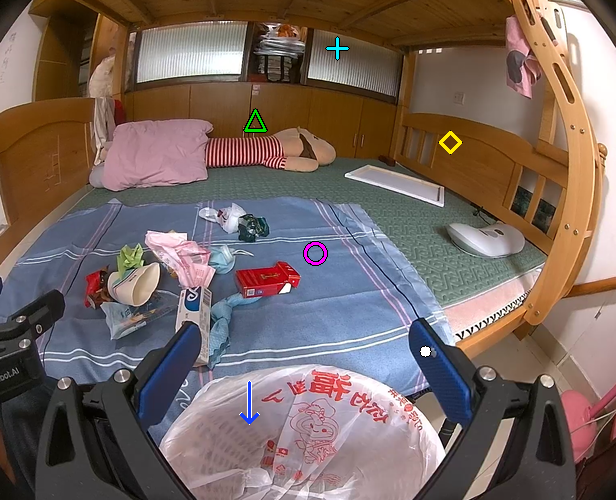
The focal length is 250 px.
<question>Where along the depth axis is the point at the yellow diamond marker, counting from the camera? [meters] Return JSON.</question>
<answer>{"value_m": 1.183}</answer>
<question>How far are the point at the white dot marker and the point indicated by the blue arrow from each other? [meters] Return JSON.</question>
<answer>{"value_m": 0.272}</answer>
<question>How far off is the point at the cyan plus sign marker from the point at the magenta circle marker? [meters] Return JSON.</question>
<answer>{"value_m": 1.559}</answer>
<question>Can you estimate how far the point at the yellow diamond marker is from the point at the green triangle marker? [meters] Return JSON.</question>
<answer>{"value_m": 1.183}</answer>
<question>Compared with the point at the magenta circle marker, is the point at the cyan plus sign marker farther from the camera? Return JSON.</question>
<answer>{"value": true}</answer>
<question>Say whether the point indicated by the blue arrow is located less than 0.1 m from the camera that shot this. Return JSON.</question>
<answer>{"value": false}</answer>
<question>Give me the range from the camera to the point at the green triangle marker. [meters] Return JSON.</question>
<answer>{"value_m": 1.374}</answer>
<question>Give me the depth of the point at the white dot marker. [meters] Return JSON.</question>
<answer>{"value_m": 0.088}</answer>
